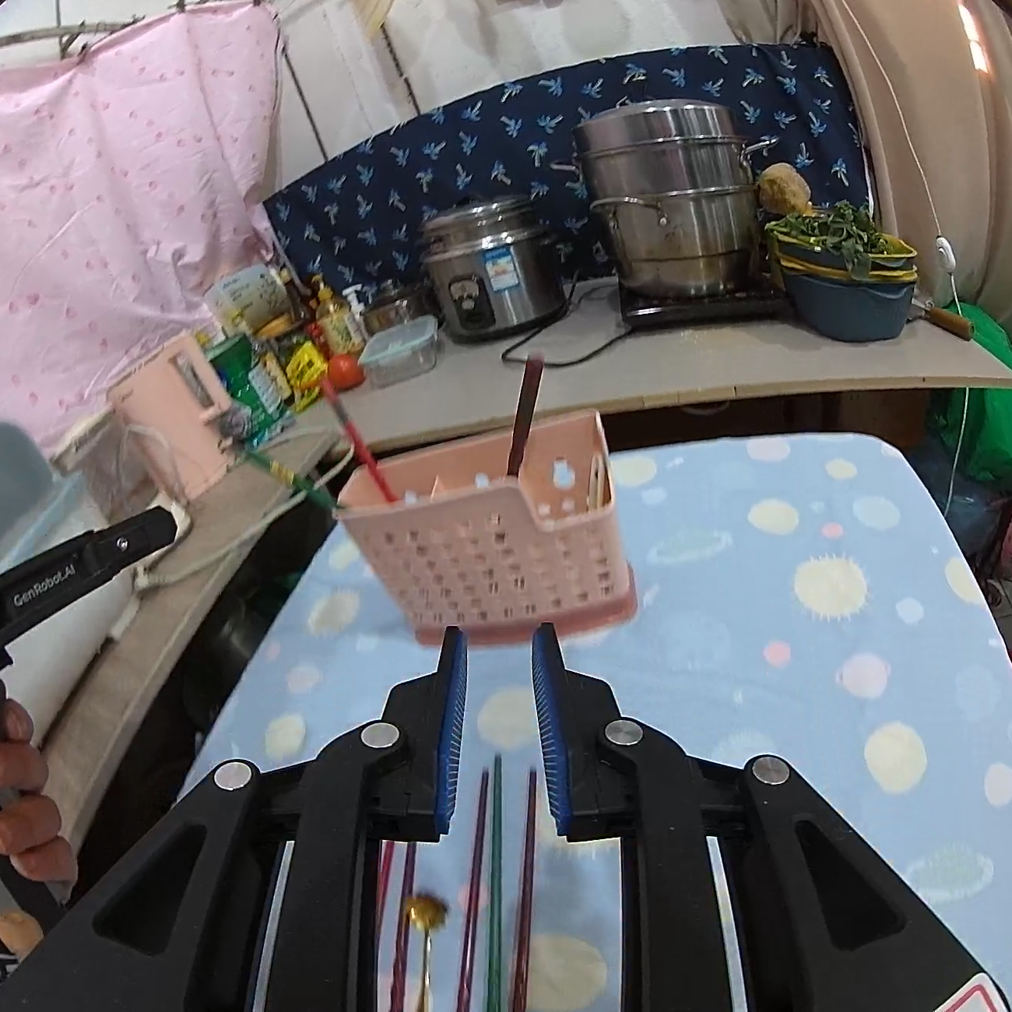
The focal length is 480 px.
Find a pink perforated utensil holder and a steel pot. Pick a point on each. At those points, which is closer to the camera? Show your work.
Pink perforated utensil holder: at (479, 549), depth ≈ 31.4 cm
Steel pot: at (492, 265), depth ≈ 75.0 cm
Compare the depths: 31.4 < 75.0
Closer to the camera: pink perforated utensil holder
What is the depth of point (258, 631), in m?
0.653
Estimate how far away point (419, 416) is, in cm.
68.6
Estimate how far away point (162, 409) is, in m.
0.599
